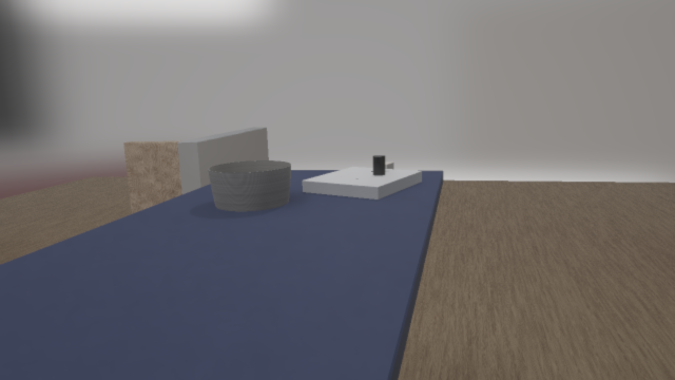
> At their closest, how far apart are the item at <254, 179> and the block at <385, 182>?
Approximately 2.3 in
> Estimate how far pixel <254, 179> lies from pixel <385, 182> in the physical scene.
Approximately 11.0 in
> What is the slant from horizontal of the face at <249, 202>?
Approximately 82 deg
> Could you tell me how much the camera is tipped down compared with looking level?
Approximately 11 deg
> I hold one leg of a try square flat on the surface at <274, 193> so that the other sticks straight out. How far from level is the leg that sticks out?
Approximately 7 deg
